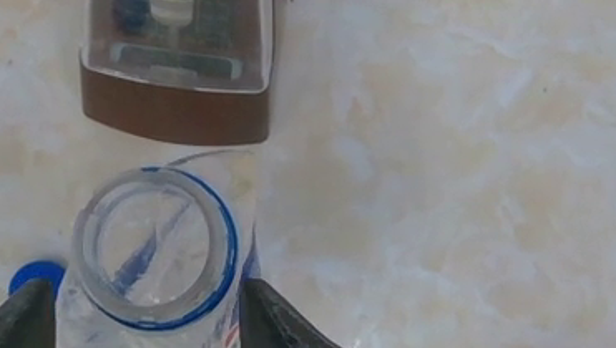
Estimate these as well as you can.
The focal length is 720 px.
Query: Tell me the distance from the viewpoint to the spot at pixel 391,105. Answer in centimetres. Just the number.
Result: 37.3
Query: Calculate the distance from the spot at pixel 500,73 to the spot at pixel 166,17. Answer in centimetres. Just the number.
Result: 19.7
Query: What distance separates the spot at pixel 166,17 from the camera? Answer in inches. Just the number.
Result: 9.8
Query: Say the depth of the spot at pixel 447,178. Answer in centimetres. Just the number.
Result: 37.1
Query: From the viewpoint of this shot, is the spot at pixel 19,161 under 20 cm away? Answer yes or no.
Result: no
